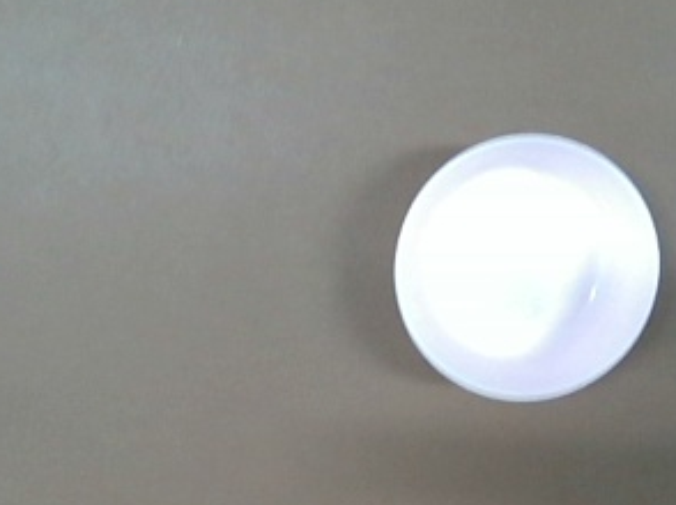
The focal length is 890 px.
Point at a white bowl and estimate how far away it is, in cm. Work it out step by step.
Location: (527, 244)
Edge pixels: (526, 134), (526, 400)
Size in the image = 400 - 134 = 266 px
True size ≈ 12.6 cm
Depth = focal length × true size / size in the image = 890 × 12.6 / 266 = 42.2 cm
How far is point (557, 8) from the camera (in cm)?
42.7
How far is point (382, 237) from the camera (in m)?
0.447
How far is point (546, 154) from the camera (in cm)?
40.9
